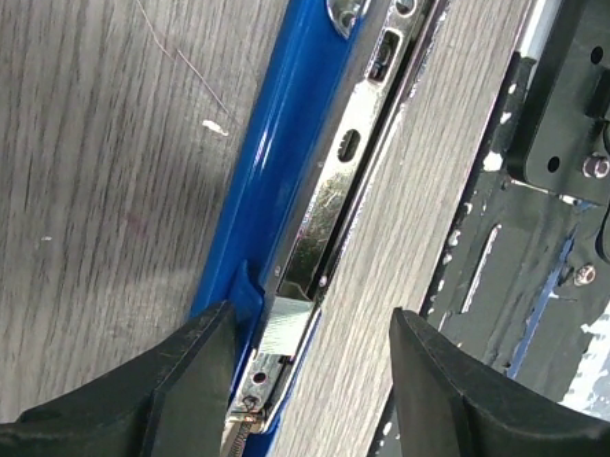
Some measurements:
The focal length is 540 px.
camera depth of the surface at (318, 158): 5.4 inches
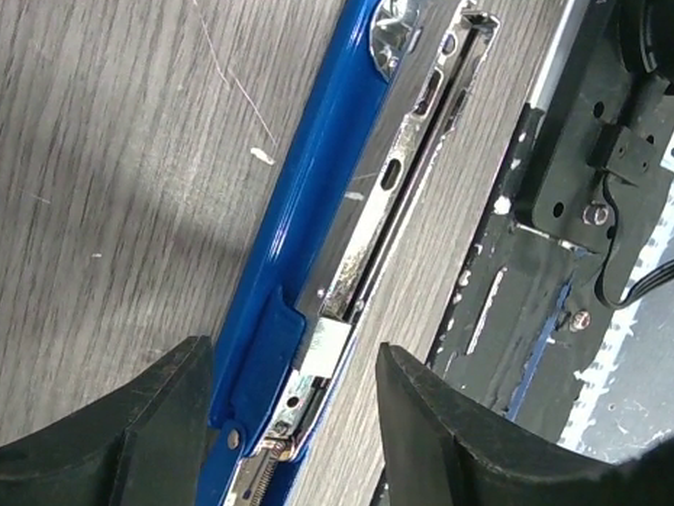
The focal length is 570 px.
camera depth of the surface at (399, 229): 6.3 inches
